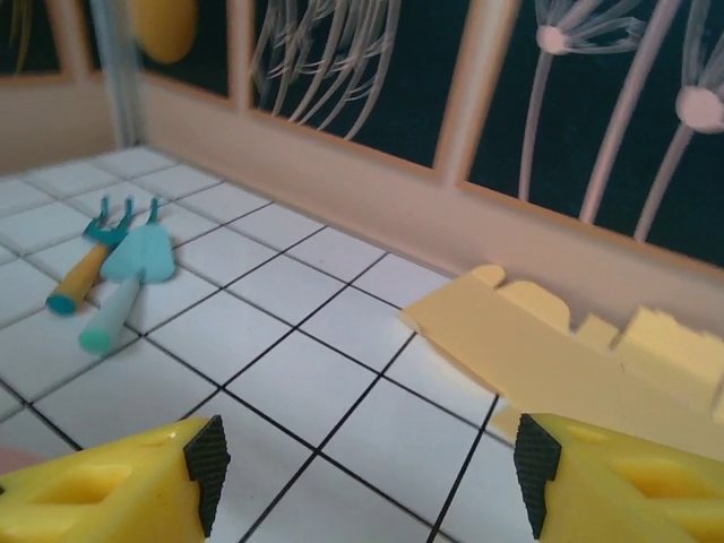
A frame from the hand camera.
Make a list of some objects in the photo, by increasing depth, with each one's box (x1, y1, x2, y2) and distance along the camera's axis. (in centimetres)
- toy garden fork: [46, 197, 132, 314]; 40.9 cm
- beige cardboard cutout: [400, 266, 724, 460]; 45.5 cm
- teal toy trowel: [79, 199, 175, 354]; 49.1 cm

